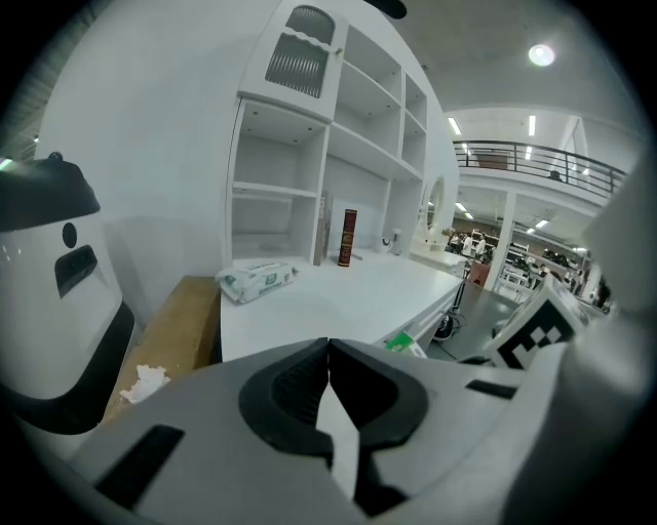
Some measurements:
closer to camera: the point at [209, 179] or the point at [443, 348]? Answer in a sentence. Pretty sure it's the point at [209, 179].
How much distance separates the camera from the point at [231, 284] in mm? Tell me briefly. 291 millimetres.
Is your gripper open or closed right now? Your gripper looks closed, with the tips of its black fingers together.
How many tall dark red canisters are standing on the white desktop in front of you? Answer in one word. One
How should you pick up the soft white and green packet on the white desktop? Grip it gently around its sides so you don't crush or tear the soft packaging.
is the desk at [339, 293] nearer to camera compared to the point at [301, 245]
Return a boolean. true
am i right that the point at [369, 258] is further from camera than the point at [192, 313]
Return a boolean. true
